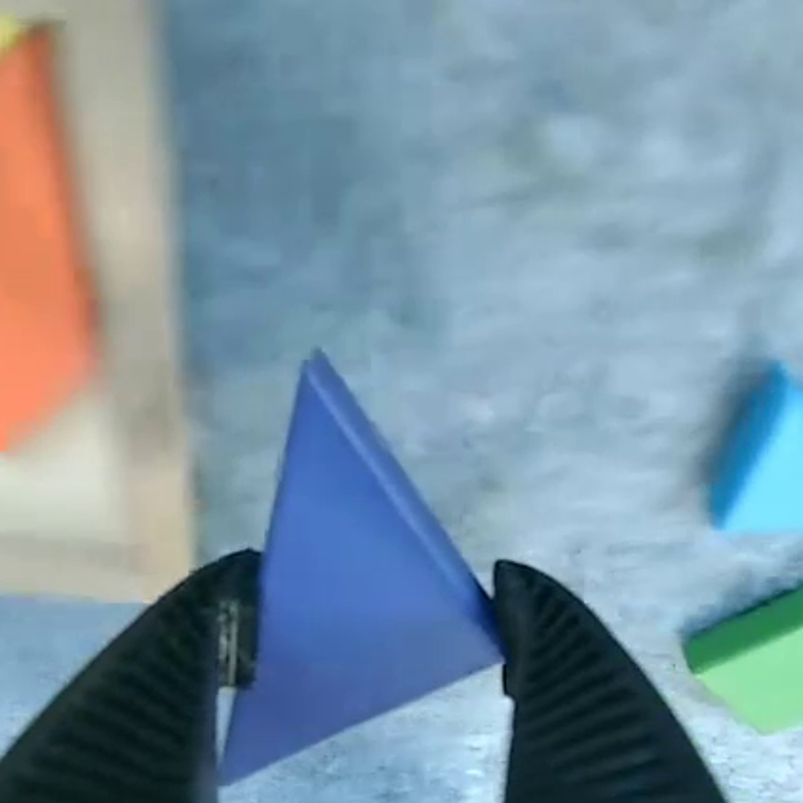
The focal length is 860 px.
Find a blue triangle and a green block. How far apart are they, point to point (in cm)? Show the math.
Blue triangle: pixel (377, 615), depth ≈ 11.6 cm
Green block: pixel (800, 657), depth ≈ 18.1 cm
Offset in the image plane ≈ 9.0 cm
Depth offset = 18.1 - 11.6 = 6.5 cm
Total distance = sqrt(offset in the image plane^2 + depth offset^2) = sqrt(9.0^2 + 6.5^2) = 11.1 cm
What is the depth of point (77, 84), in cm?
10.4
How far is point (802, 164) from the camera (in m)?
0.118
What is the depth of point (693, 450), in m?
0.153
